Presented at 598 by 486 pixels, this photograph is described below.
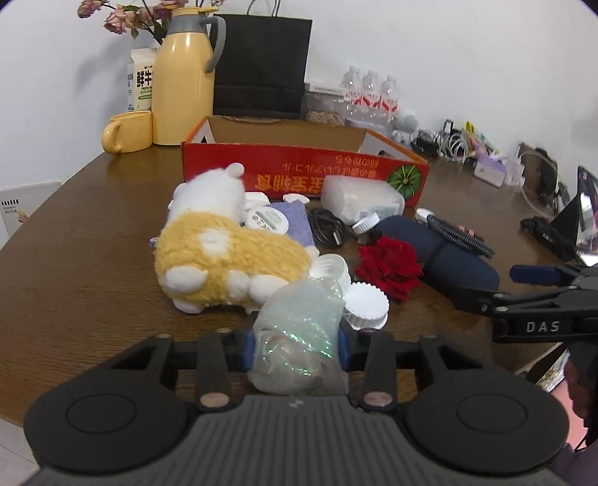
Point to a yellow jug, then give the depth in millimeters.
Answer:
[183,78], 441 millimeters

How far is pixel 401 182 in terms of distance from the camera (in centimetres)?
35.6

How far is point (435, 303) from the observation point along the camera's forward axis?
220 millimetres

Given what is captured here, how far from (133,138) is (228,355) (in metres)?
0.550

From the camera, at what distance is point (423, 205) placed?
1.337ft

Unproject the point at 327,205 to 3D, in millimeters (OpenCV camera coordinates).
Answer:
(34, -52, 316)

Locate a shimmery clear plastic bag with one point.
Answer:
[299, 332]

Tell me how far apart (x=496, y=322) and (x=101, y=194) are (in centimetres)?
44.3

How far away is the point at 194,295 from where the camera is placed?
16.0 cm

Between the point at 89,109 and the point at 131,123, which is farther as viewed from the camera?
the point at 89,109

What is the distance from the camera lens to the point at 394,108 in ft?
2.435

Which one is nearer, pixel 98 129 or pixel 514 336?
pixel 514 336

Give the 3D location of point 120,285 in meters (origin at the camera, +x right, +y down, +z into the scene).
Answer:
(-0.142, 0.028, 0.191)

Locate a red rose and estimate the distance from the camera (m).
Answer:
(391, 263), 0.214 m

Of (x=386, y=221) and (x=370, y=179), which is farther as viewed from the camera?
(x=370, y=179)

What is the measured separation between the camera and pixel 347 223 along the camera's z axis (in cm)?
29.8

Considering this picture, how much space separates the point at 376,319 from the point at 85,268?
9.68 inches

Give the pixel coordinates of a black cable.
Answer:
(329, 230)

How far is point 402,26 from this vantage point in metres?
0.623

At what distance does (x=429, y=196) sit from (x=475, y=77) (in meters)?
0.761

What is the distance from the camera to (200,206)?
0.589ft
